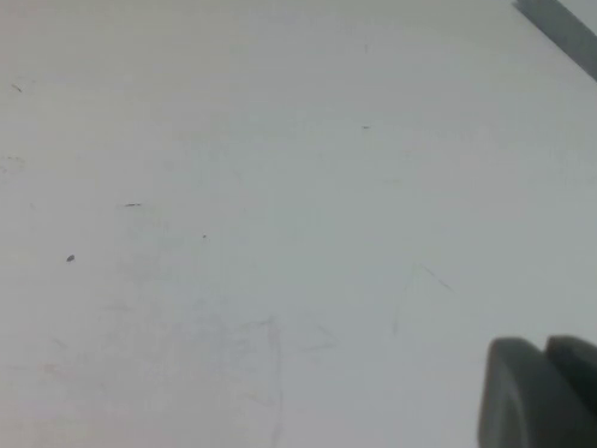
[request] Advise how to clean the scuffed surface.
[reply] Wipe gently with a damp cloth.
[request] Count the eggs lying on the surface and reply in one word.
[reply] Zero
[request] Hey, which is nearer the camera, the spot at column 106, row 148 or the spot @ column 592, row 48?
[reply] The spot at column 106, row 148.
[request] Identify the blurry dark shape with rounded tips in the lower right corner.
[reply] It appears to be the gripper's fingers.
